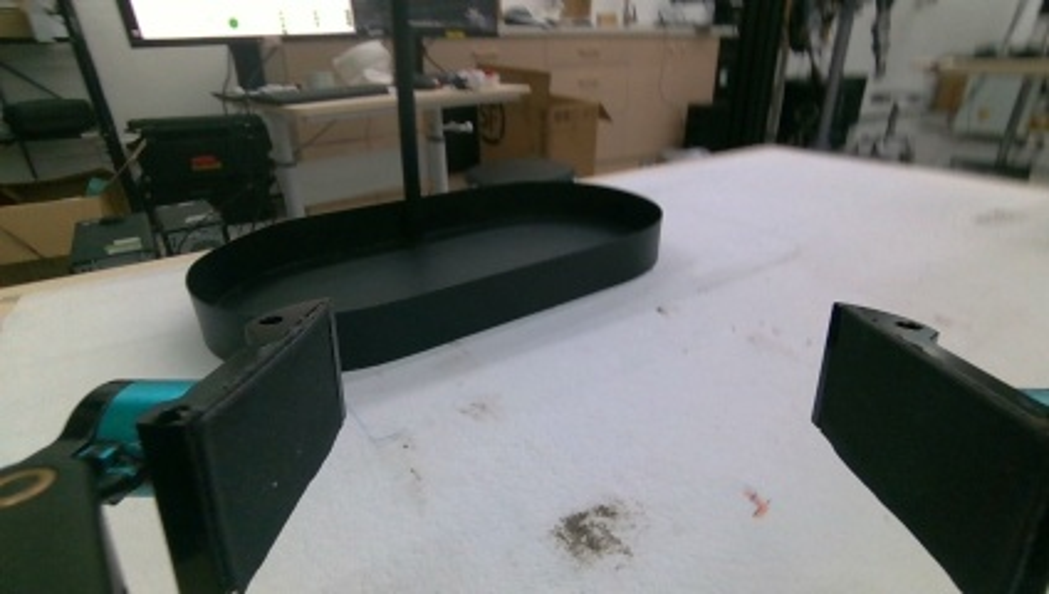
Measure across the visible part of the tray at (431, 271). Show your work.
Real size ≈ 25.5 cm
Edges: (199, 315), (655, 237)
Size in pixels = √((655 - 199)² + (315 - 237)²) = 463 px
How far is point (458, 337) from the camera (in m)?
0.278
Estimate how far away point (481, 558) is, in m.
0.160
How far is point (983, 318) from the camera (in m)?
0.287
